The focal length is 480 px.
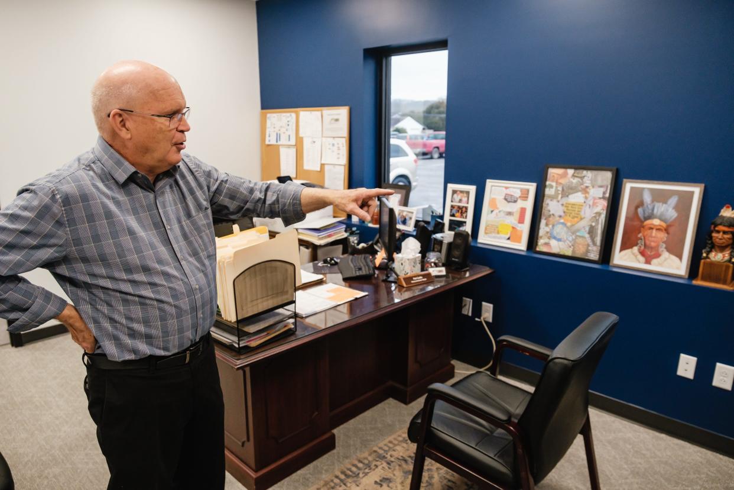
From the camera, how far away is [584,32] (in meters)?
2.59

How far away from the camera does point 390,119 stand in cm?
387

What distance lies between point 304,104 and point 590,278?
2.73 metres

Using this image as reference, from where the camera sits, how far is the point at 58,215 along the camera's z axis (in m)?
1.27

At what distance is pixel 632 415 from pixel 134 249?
8.64 feet

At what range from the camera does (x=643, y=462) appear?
2.32 meters

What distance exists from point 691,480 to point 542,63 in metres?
2.23

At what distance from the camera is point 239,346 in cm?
182

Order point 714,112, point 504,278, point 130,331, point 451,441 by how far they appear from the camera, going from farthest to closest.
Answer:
point 504,278, point 714,112, point 451,441, point 130,331

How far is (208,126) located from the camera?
4305mm

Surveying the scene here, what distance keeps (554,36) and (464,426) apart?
7.04 feet

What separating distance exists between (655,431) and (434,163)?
7.11ft

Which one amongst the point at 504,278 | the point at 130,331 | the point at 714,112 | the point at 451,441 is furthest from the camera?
the point at 504,278

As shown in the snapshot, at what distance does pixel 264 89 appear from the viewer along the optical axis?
4.57 meters

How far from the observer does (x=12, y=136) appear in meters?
3.40

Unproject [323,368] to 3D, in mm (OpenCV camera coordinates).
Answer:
(-208, 594, 2324)

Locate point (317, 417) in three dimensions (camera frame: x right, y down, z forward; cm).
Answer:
(-24, 84, 236)

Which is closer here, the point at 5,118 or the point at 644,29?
the point at 644,29

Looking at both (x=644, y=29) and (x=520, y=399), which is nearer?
(x=520, y=399)

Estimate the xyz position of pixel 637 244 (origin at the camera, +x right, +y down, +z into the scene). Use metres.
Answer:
(1.43, 0.00, 2.55)

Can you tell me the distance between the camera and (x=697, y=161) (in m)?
2.36

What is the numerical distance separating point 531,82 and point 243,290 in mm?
2070

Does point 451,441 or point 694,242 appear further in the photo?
point 694,242
